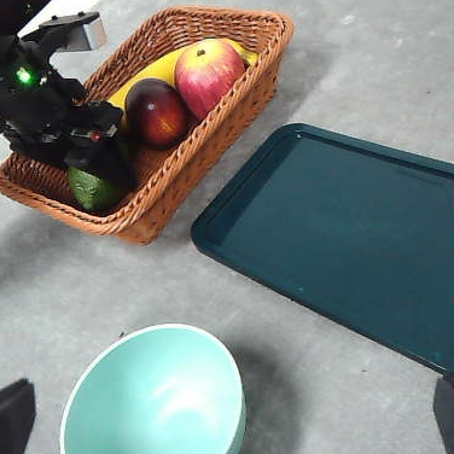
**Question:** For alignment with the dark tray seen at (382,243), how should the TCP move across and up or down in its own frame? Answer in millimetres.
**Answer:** Right by 113 millimetres, down by 64 millimetres.

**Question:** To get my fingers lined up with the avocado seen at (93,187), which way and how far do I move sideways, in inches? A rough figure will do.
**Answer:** Left by 5 inches.

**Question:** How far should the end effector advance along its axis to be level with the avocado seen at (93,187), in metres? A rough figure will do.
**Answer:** 0.38 metres.

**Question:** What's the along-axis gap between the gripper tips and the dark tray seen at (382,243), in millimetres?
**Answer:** 291 millimetres.

